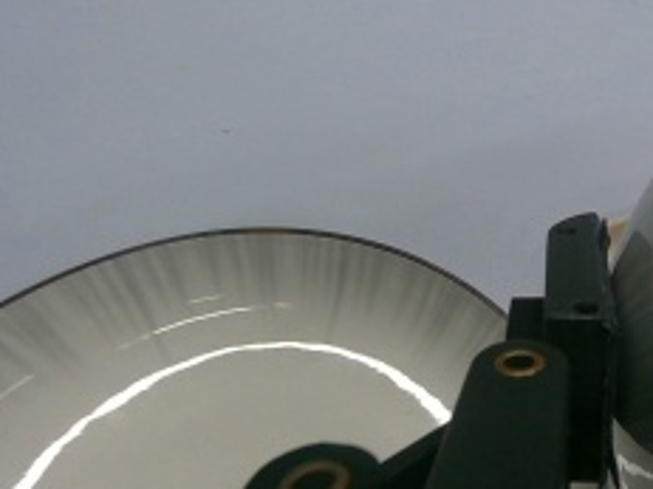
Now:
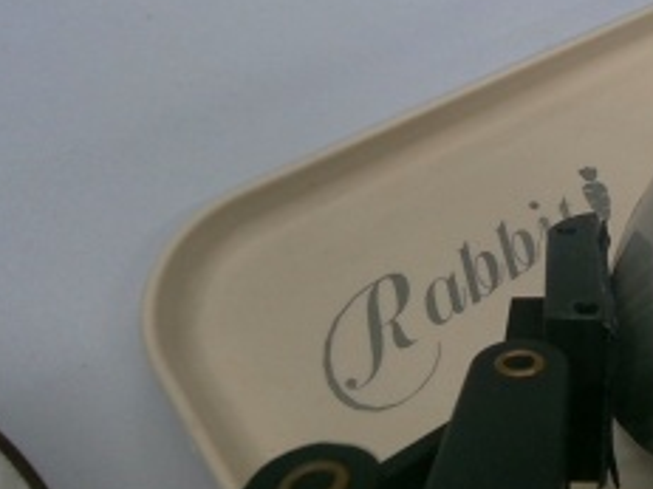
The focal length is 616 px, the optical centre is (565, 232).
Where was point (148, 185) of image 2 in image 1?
[536, 211]
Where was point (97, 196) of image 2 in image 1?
[507, 213]
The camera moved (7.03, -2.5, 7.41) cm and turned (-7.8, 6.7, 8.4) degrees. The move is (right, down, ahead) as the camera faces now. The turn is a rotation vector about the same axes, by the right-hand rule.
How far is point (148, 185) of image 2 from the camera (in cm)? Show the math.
Match in image 1: (536, 211)
Lens distortion: small
With the camera's turn undone = (536, 211) rotated by (7.8, -6.7, -8.4) degrees = (453, 136)
Shift in x = 453 - 148 = 305 px
Pixels from centre = 453 - 565 = -112 px
Depth = (focal length · move right - pixels from centre · move ahead) / shift = (616 · 7.03 - (-112) · 7.41) / 305 = (4330.48 - (-829.92)) / 305 = 5160.4 / 305 = 16.9 cm
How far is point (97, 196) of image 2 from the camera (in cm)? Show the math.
Match in image 1: (507, 213)
Lens distortion: small
With the camera's turn undone = (507, 213) rotated by (7.8, -6.7, -8.4) degrees = (424, 142)
Shift in x = 424 - 97 = 327 px
Pixels from centre = 424 - 565 = -141 px
Depth = (focal length · move right - pixels from centre · move ahead) / shift = (616 · 7.03 - (-141) · 7.41) / 327 = (4330.48 - (-1044.81)) / 327 = 5375.29 / 327 = 16.4 cm
